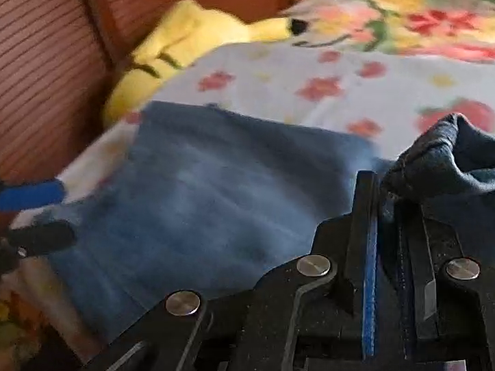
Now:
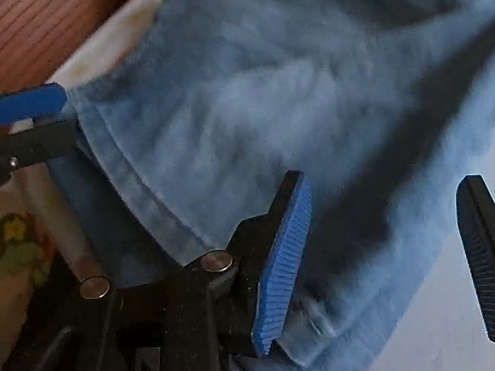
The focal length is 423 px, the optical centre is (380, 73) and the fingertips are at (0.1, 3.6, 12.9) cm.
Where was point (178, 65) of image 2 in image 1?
[147, 197]
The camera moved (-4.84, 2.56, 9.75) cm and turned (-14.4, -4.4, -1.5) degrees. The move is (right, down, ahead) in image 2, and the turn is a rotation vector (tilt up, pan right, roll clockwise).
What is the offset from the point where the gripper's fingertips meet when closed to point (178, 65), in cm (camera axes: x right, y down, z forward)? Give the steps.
Match in image 1: (147, 197)
Lens distortion: too large to triangulate
Depth ≈ 25.6 cm
Right of the camera ≈ -13.3 cm
Down from the camera ≈ -0.5 cm
From the fingertips = (right, down, depth) − fingertips = (-13.3, -0.5, 25.6) − (0.1, 3.6, 12.9) = (-13.4, -4.1, 12.7) cm
Would the fingertips close on that exact spot? no
